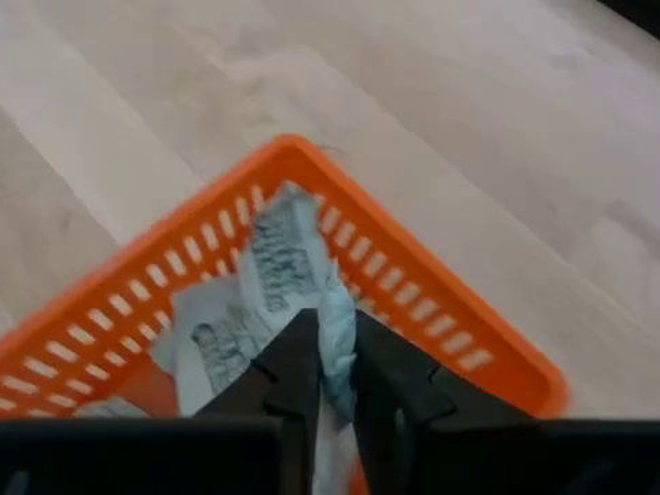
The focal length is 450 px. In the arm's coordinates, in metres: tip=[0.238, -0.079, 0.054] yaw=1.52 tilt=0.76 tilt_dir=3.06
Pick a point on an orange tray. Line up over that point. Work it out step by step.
Orange tray: pixel (68, 359)
Spot straight below the gripper: (307, 366)
Gap right in the image ~ -0.075 m
Gap up in the image ~ -0.005 m
Image right, in the arm's axes = (cos(yaw), sin(yaw)) = (cos(1.52), sin(1.52)) = (0.051, 0.999)
Image up, in the arm's axes = (-sin(yaw), cos(yaw)) = (-0.999, 0.051)
Move = gap right * image right + gap up * image up = -0.075 * (0.051, 0.999) + (-0.005) * (-0.999, 0.051) = (0.001, -0.075) m
Goal = tip + move = (0.238, -0.079) + (0.001, -0.075) = (0.239, -0.154) m
Distance to move = sqrt(0.001**2 + (-0.075)**2) = 0.075 m
Lined up to begin with (within 0.02 m)? 0.075 >= 0.02, so no
